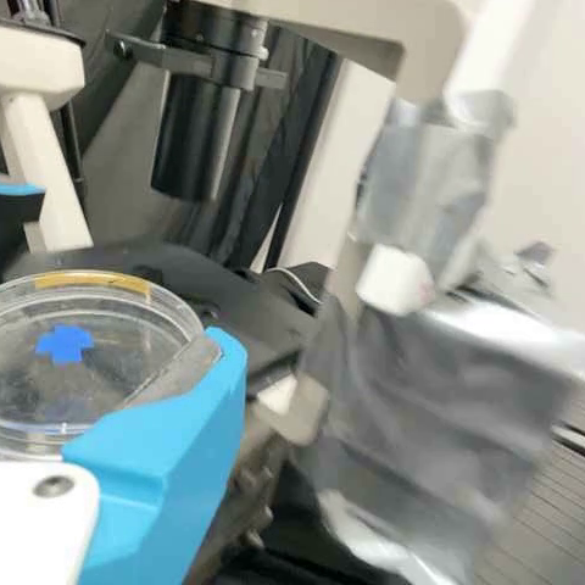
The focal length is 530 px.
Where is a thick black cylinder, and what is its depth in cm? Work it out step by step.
Position in the image: (200, 109)
Opposite edges: (180, 197), (206, 82)
Size in pixels = √((206 − 180)² + (197 − 82)²) = 118 px
Real size ≈ 6.9 cm
Depth = focal length × real size ÷ size in pixels = 530 × 6.9 ÷ 118 = 31.0 cm
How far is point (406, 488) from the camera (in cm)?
24.8
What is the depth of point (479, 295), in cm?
24.6
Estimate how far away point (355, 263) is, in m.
0.263
